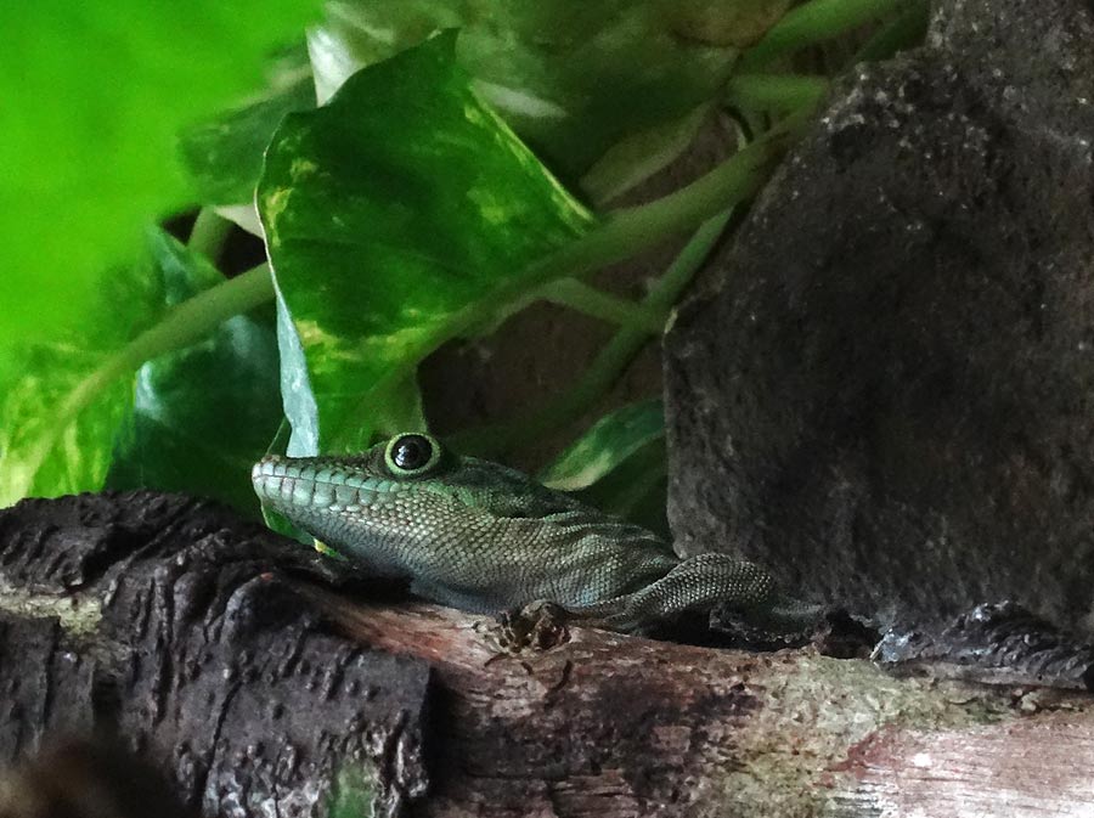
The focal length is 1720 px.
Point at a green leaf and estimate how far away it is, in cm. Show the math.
Pixel: (393, 235)
Edge pixels: (298, 453), (451, 38)
Size in pixels = sqrt((451 - 298)^2 + (453 - 38)^2) = 442 px
Physical size ≈ 5.0 cm
Depth = focal length * physical size / size in pixels = 1720 * 5.0 / 442 = 19.5 cm
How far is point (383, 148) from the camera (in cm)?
19.5
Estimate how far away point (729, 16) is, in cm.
21.1
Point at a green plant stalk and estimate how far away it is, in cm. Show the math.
Pixel: (627, 238)
Edge pixels: (361, 402), (810, 114)
Size in pixels = sqrt((810 - 361)^2 + (402 - 114)^2) = 533 px
Physical size ≈ 6.8 cm
Depth = focal length * physical size / size in pixels = 1720 * 6.8 / 533 = 21.9 cm
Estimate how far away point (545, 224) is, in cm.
20.2
